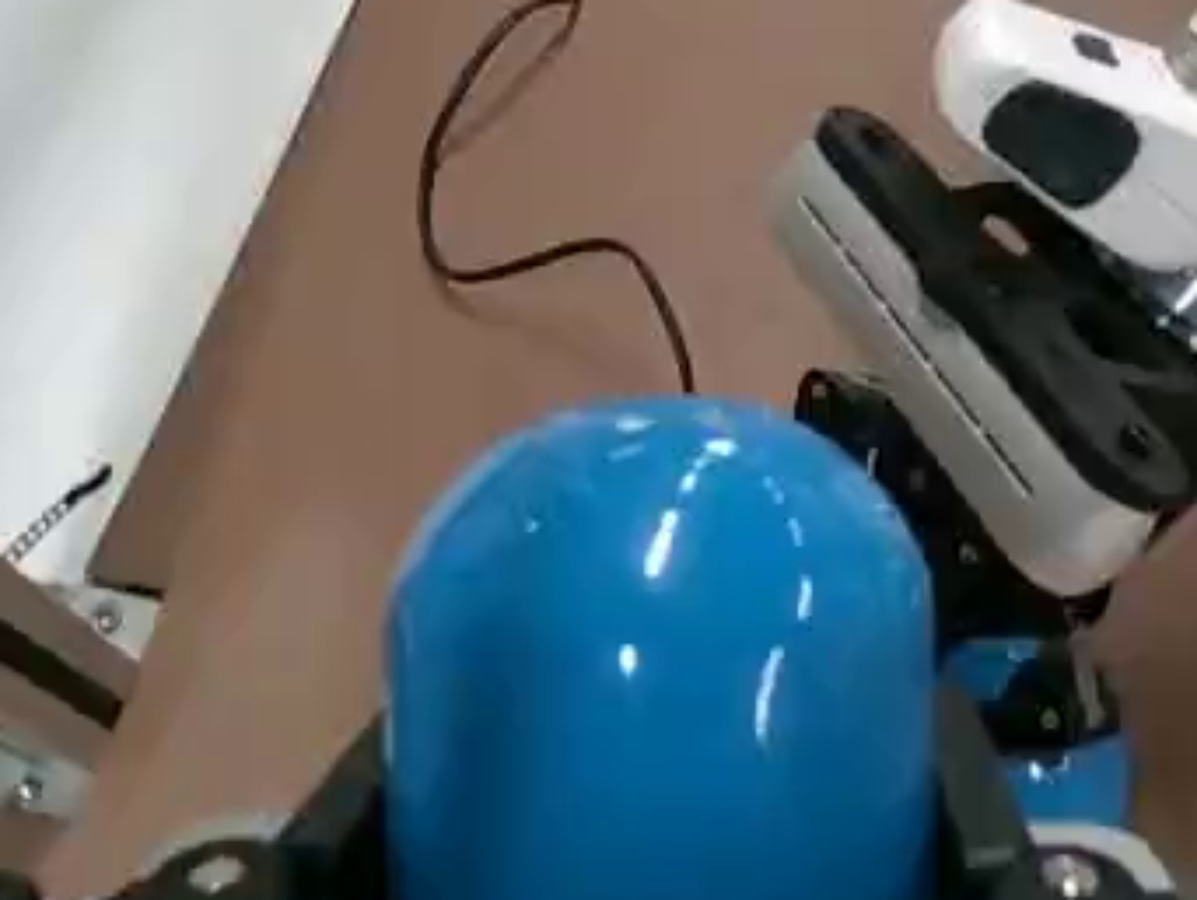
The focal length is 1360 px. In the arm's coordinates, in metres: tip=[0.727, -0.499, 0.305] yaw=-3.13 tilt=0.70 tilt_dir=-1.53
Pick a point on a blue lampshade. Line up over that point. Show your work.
Blue lampshade: pixel (652, 758)
Spot straight below the gripper: (690, 740)
Error right in the picture ≈ 0.002 m
Error up in the picture ≈ -0.015 m
Picture right, in the arm's axes = (cos(yaw), sin(yaw)) = (cos(-3.13), sin(-3.13)) = (-1.000, -0.012)
Picture up, in the arm's axes = (-sin(yaw), cos(yaw)) = (0.012, -1.000)
Move = error right * picture right + error up * picture up = 0.002 * (-1.000, -0.012) + (-0.015) * (0.012, -1.000) = (-0.002, 0.015) m
New position = tip + move = (0.727, -0.499) + (-0.002, 0.015) = (0.725, -0.484) m
Distance to move = sqrt((-0.002)^2 + 0.015^2) = 0.015 m
Lined up before moving (within 0.02 m)? 0.015 < 0.02, so yes
